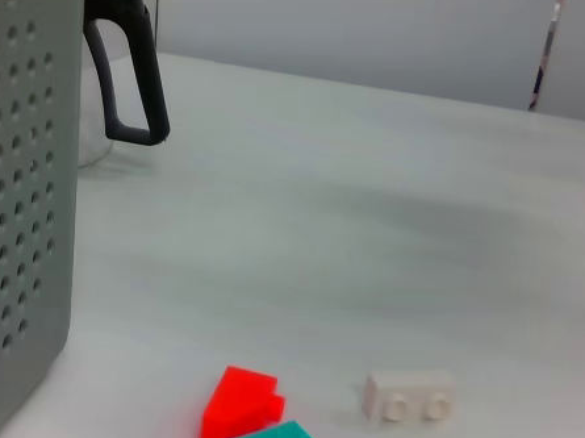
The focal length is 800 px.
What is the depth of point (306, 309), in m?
0.367
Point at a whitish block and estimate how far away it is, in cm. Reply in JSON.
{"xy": [396, 396], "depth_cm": 28.8}
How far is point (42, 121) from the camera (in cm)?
24.5
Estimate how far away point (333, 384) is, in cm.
31.3
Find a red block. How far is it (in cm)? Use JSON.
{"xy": [245, 403], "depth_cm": 27.3}
